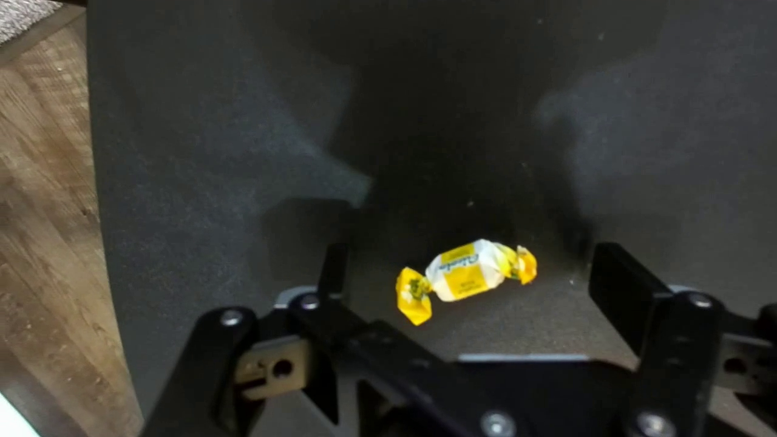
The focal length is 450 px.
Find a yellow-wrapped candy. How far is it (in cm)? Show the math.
Location: (470, 269)
Edges: (397, 301), (529, 251)
Apparent span = √((529 − 397)² + (301 − 251)²) = 141 px
Actual span ≈ 5.1 cm
Depth = focal length × actual span ÷ apparent span = 450 × 5.1 ÷ 141 = 16.3 cm
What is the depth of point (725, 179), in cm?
15.8
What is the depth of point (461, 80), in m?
0.15
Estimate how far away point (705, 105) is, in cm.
15.0
